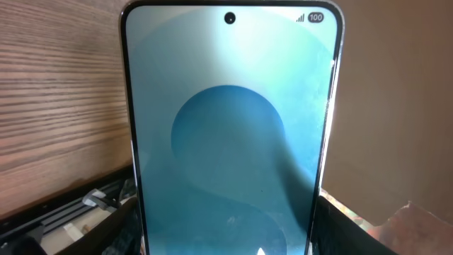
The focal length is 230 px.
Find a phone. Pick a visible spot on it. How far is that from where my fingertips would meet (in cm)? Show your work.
Where the fingertips would meet: pixel (224, 209), depth ≈ 9.5 cm
Phone: pixel (231, 61), depth ≈ 7.5 cm
Forward = object depth - fingertip depth = 7.5 - 9.5 = -2.0 cm
Right of the fingertips ≈ 0.3 cm
Down from the fingertips ≈ -5.5 cm
Distance = √(forward² + right² + down²) = √((-2.0)² + 0.3² + (-5.5)²) = 5.9 cm
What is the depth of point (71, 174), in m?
0.32
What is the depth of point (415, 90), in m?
0.70
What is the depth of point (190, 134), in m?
0.08
